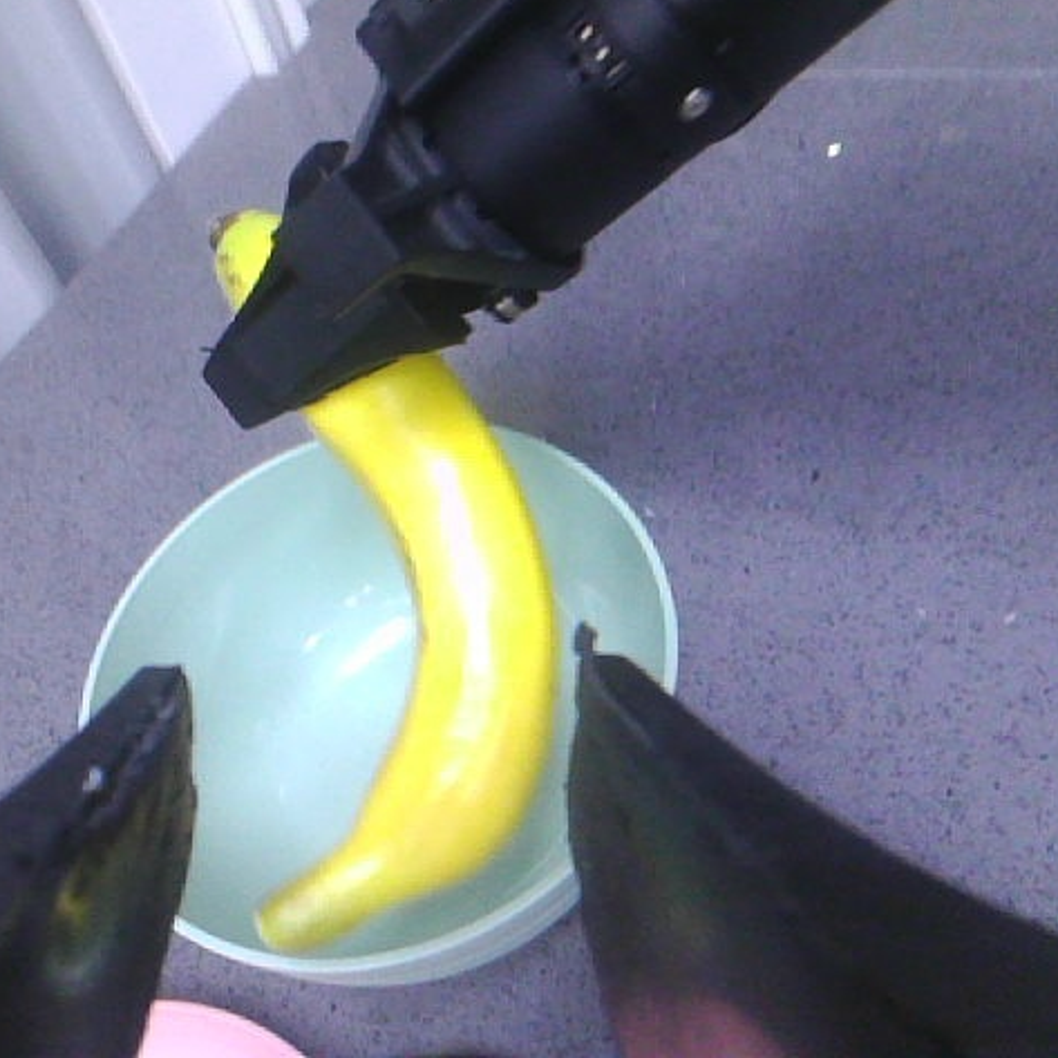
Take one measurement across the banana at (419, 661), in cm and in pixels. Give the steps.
True size ≈ 15.2 cm
Opposite edges: (397, 904), (447, 367)
Apparent size = √((447 − 397)² + (904 − 367)²) = 539 px
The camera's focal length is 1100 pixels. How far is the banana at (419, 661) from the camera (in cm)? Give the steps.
Depth = focal length × true size ÷ apparent size = 1100 × 15.2 ÷ 539 = 31.0 cm
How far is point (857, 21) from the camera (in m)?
0.214
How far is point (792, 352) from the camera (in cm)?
49.8
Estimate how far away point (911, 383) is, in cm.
46.9
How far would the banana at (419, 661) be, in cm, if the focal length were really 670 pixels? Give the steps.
Depth = focal length × true size ÷ apparent size = 670 × 15.2 ÷ 539 = 18.9 cm
